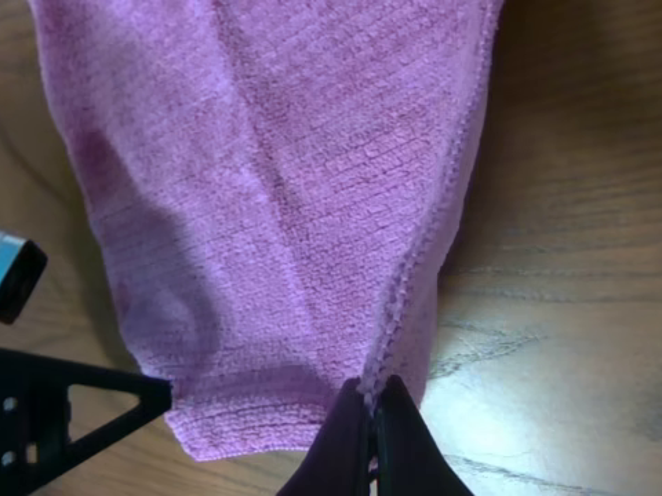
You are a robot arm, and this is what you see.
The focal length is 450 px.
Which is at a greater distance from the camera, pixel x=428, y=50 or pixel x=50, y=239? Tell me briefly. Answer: Of pixel x=428, y=50 and pixel x=50, y=239, the one farther from the camera is pixel x=50, y=239.
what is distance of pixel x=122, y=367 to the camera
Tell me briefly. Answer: Measured from the camera, pixel x=122, y=367 is 0.311 m away.
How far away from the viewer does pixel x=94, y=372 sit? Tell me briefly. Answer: In camera coordinates, pixel x=94, y=372 has a depth of 0.218 m.
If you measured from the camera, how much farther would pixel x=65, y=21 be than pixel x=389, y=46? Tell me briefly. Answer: The additional distance from the camera to pixel x=65, y=21, beyond pixel x=389, y=46, is 0.089 m.
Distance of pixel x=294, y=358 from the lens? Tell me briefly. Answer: From where the picture was taken, pixel x=294, y=358 is about 0.226 m away.
